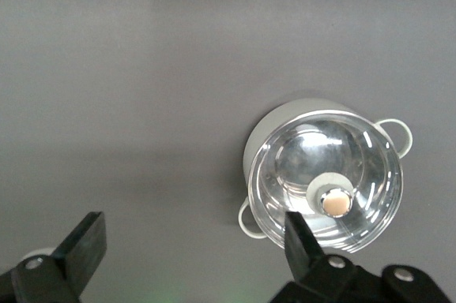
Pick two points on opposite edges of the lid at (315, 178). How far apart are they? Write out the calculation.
True size ≈ 24.0 cm
Edge pixels: (249, 174), (401, 185)
Apparent size = sqrt((401 - 249)^2 + (185 - 174)^2) = 152 px
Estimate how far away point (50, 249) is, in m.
0.682
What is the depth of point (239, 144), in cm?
61.2
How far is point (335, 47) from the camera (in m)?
0.569
